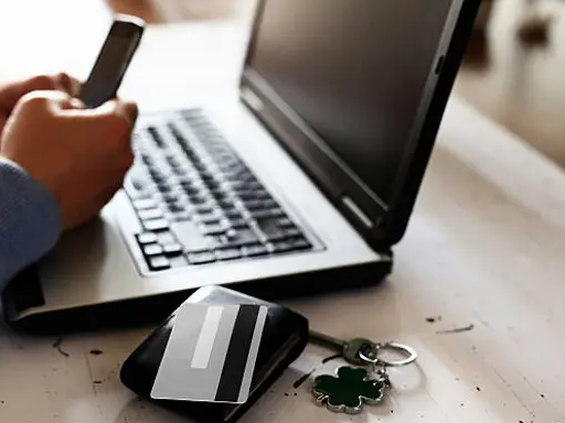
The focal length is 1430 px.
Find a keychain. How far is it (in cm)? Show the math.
Location: (356, 376)
Edge pixels: (313, 396), (408, 346)
Apparent span = √((408 − 313)² + (396 − 346)²) = 107 px
Physical span ≈ 6.8 cm
Distance = focal length × physical span ÷ apparent span = 1430 × 6.8 ÷ 107 = 90.9 cm
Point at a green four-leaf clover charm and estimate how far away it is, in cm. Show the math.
Location: (348, 390)
Edge pixels: (312, 390), (384, 389)
Apparent span = √((384 − 312)² + (390 − 389)²) = 72 px
Physical span ≈ 4.5 cm
Distance = focal length × physical span ÷ apparent span = 1430 × 4.5 ÷ 72 = 89.4 cm
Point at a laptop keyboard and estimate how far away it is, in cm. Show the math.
Location: (202, 199)
Edge pixels: (134, 140), (270, 255)
Apparent span = √((270 − 134)² + (255 − 140)²) = 178 px
Physical span ≈ 13.4 cm
Distance = focal length × physical span ÷ apparent span = 1430 × 13.4 ÷ 178 = 107.7 cm
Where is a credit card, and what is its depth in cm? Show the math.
Location: (211, 354)
Edge pixels: (158, 399), (259, 305)
Apparent span = √((259 − 158)² + (399 − 305)²) = 138 px
Physical span ≈ 8.6 cm
Distance = focal length × physical span ÷ apparent span = 1430 × 8.6 ÷ 138 = 89.1 cm
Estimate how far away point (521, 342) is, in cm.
96.0
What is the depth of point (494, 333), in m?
0.97
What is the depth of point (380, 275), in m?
1.01
